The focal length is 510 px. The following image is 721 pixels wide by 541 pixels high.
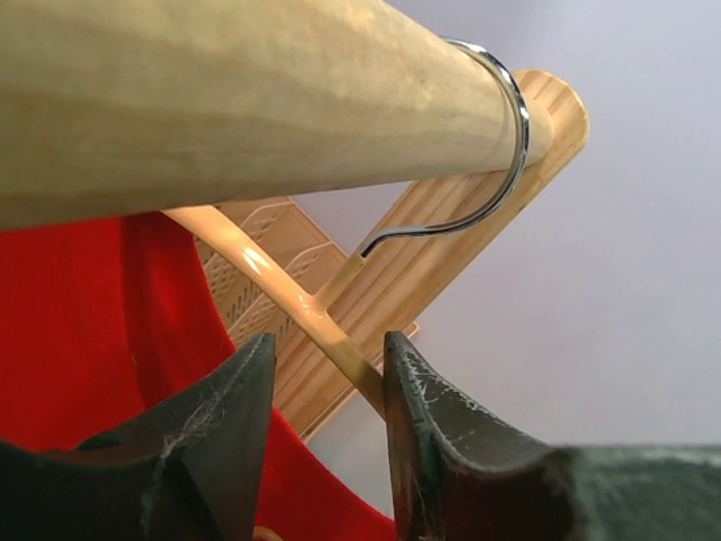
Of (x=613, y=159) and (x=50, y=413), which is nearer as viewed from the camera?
(x=50, y=413)

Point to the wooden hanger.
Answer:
(261, 279)

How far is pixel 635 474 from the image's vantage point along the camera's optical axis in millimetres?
32

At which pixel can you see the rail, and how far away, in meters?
[193, 67], 0.032 meters

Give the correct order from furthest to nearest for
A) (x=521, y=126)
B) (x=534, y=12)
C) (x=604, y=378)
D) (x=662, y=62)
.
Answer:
(x=604, y=378), (x=534, y=12), (x=662, y=62), (x=521, y=126)

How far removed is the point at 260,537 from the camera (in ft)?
0.592

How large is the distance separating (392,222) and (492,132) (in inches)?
5.60

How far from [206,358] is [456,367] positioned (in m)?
0.539

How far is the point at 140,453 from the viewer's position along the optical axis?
0.066m

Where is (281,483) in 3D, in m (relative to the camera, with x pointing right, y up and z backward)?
(-0.026, -0.071, -0.173)

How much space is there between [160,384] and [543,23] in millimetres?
541

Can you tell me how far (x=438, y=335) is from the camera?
0.662 m

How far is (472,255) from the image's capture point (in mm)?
242

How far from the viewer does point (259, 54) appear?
0.120 feet

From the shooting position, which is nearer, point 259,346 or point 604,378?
point 259,346

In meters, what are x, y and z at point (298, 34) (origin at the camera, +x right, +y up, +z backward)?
(-0.005, 0.019, -0.040)

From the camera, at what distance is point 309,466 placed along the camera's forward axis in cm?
16.3

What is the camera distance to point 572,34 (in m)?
0.523

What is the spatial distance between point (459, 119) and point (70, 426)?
0.482 ft
